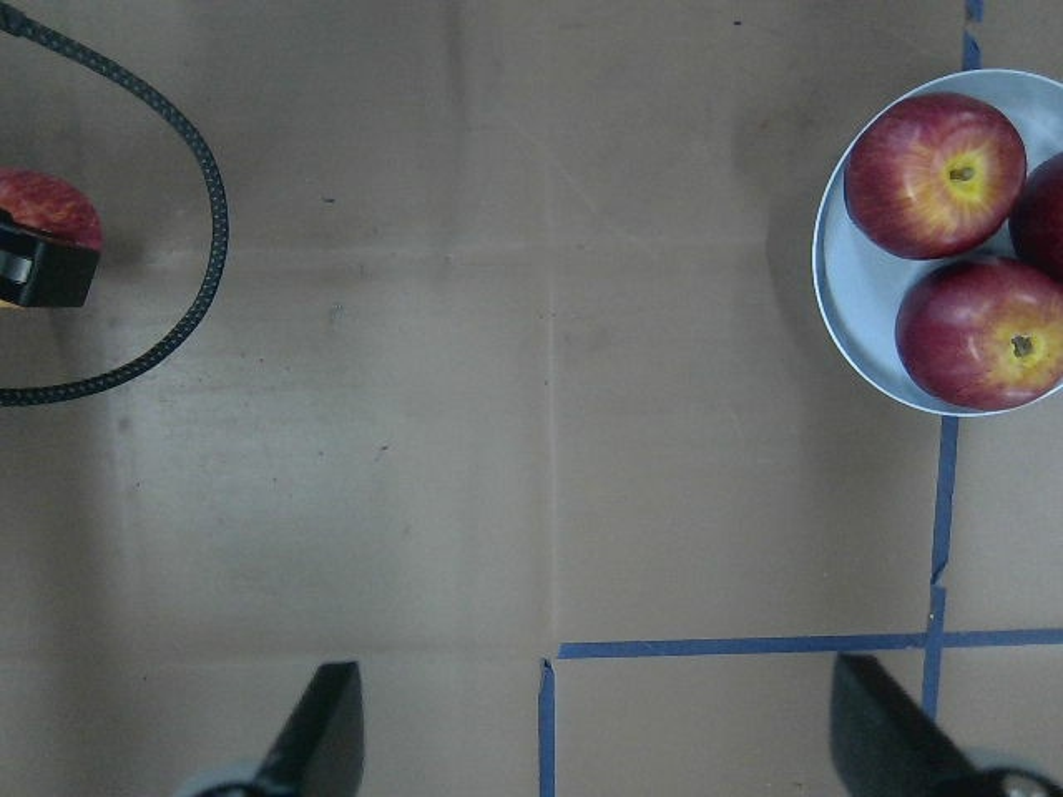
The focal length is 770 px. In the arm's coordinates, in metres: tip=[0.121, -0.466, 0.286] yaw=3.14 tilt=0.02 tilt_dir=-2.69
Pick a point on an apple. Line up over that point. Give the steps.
Apple: at (935, 173)
Where the gripper would land: (552, 453)
Error right in the image: about 0.178 m
Error up in the image: about 0.140 m
Image right, in the arm's axes = (cos(yaw), sin(yaw)) = (cos(3.14), sin(3.14)) = (-1.000, 0.002)
Image up, in the arm's axes = (-sin(yaw), cos(yaw)) = (-0.002, -1.000)
Move = error right * image right + error up * image up = 0.178 * (-1.000, 0.002) + 0.140 * (-0.002, -1.000) = (-0.178, -0.140) m
Target = tip + move = (0.121, -0.466) + (-0.178, -0.140) = (-0.057, -0.606) m
Length of the move = sqrt((-0.178)^2 + (-0.140)^2) = 0.226 m
Lined up before the move (within 0.02 m)? 0.226 >= 0.02, so no
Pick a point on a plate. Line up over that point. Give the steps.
Plate: at (861, 283)
Where the gripper would land: (552, 453)
Error right in the image: about 0.171 m
Error up in the image: about 0.093 m
Image right, in the arm's axes = (cos(yaw), sin(yaw)) = (cos(3.14), sin(3.14)) = (-1.000, 0.002)
Image up, in the arm's axes = (-sin(yaw), cos(yaw)) = (-0.002, -1.000)
Move = error right * image right + error up * image up = 0.171 * (-1.000, 0.002) + 0.093 * (-0.002, -1.000) = (-0.171, -0.093) m
Target = tip + move = (0.121, -0.466) + (-0.171, -0.093) = (-0.050, -0.559) m
Length of the move = sqrt((-0.171)^2 + (-0.093)^2) = 0.195 m
Lined up before the move (within 0.02 m)? 0.195 >= 0.02, so no
